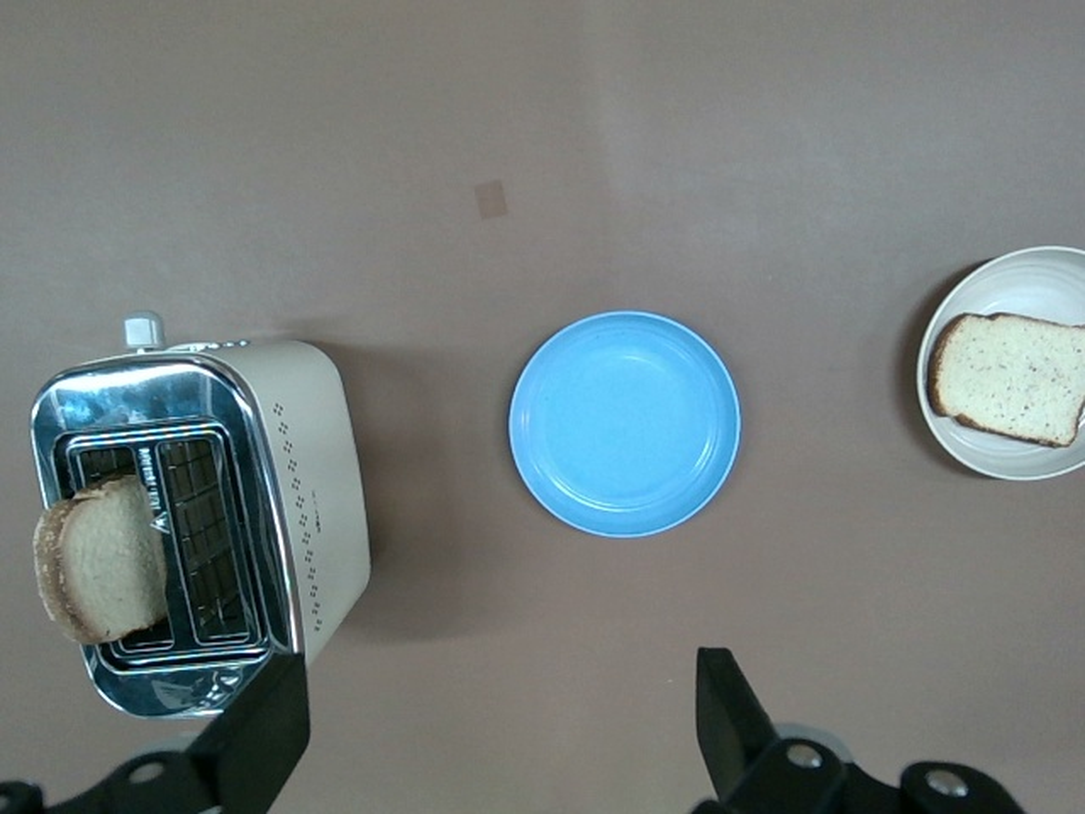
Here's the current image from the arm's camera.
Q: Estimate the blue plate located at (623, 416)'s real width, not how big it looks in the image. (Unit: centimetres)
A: Around 20.0 centimetres.
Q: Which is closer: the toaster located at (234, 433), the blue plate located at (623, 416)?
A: The toaster.
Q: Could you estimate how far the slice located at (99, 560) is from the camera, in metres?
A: Around 0.404 metres.
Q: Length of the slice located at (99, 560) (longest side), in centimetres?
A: Around 9.5 centimetres.
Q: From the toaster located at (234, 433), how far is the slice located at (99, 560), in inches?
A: Around 4.5 inches.
